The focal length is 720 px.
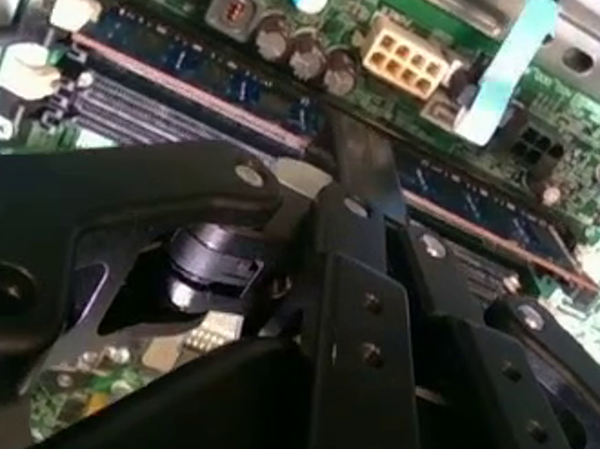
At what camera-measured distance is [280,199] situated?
11.9cm

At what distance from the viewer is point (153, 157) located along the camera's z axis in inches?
4.22

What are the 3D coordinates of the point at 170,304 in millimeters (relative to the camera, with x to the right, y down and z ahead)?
(-19, 12, 108)

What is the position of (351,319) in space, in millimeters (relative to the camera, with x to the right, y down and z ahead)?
(6, 11, 88)

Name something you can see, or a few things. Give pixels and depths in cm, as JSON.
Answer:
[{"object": "ram", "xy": [186, 62], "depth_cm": 15.5}]

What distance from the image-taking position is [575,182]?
0.634 ft

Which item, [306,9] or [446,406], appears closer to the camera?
[446,406]

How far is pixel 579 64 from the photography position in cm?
18.6

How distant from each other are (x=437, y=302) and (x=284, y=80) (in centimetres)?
7.6

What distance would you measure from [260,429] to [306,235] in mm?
45

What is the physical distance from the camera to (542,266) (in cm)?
17.7

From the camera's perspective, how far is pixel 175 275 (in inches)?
4.26

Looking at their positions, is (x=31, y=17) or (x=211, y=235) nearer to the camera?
(x=211, y=235)

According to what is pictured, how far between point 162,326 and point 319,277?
2.6 cm

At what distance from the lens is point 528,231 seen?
7.16 inches

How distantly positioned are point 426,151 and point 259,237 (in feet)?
0.28

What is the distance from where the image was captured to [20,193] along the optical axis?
8.4 cm

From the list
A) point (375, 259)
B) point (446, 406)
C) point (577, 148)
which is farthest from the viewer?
point (577, 148)
